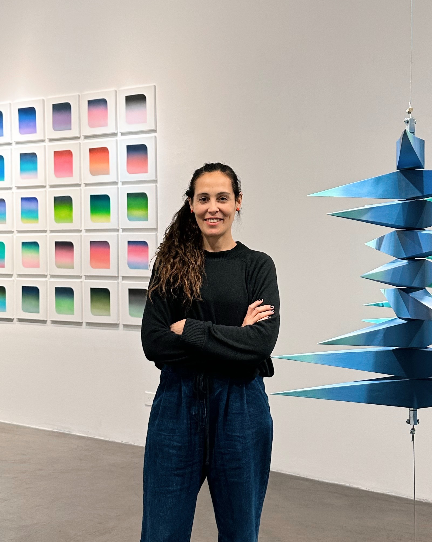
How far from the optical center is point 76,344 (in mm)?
5798

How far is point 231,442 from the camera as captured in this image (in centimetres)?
246

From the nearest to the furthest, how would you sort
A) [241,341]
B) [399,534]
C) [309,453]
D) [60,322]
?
[241,341] → [399,534] → [309,453] → [60,322]

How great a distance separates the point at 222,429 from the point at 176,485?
8.7 inches

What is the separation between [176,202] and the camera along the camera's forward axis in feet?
17.3

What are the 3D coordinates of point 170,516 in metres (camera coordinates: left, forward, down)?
(0.14, 2.49, 0.74)

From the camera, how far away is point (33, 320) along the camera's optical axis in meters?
6.02

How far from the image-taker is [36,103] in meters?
5.87

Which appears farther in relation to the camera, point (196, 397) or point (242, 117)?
point (242, 117)

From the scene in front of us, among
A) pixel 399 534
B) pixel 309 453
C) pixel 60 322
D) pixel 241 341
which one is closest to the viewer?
pixel 241 341

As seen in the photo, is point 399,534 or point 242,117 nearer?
point 399,534

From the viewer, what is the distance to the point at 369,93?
441 centimetres

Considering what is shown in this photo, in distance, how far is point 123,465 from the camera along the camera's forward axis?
504 centimetres

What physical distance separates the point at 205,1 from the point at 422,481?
10.2 ft

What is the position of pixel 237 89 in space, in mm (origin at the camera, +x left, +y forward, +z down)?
(-133, 4889, -1112)

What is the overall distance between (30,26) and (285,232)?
261cm

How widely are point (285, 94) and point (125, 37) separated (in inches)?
52.8

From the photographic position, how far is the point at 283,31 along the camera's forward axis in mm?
4683

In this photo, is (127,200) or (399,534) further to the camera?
(127,200)

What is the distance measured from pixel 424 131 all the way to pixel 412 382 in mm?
3095

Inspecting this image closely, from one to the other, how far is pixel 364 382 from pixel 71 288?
14.9 ft

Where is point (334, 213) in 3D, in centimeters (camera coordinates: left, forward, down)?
(-19, 130, -9)

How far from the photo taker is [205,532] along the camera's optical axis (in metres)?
3.90
